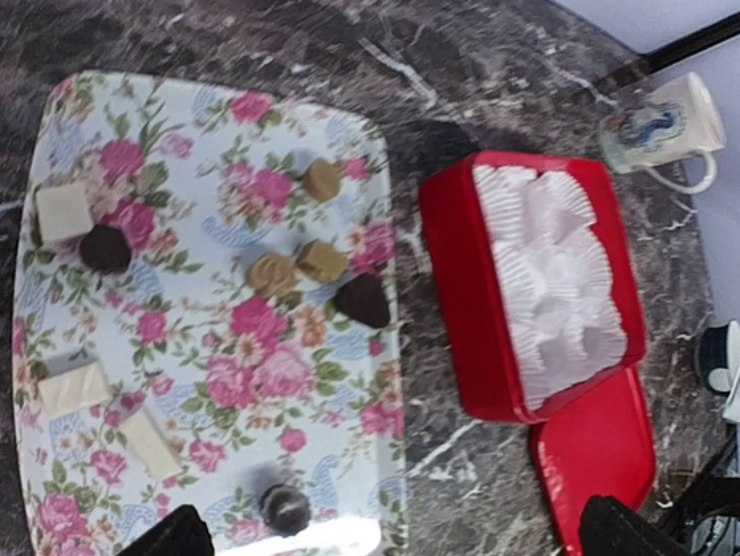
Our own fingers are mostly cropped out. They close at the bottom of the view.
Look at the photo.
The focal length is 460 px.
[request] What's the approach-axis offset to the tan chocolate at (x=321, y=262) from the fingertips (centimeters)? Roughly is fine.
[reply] Estimated 17 centimeters.
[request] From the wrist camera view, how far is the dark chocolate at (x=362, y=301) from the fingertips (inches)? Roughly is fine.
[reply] 7 inches in a straight line.
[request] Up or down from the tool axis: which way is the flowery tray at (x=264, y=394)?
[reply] Move down.
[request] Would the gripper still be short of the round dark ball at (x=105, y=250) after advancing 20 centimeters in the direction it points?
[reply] no
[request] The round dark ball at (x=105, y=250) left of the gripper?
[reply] yes
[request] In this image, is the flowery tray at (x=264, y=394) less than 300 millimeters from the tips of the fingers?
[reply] yes
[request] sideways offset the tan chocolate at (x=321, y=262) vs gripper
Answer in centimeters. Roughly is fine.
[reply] 4 centimeters left, approximately.
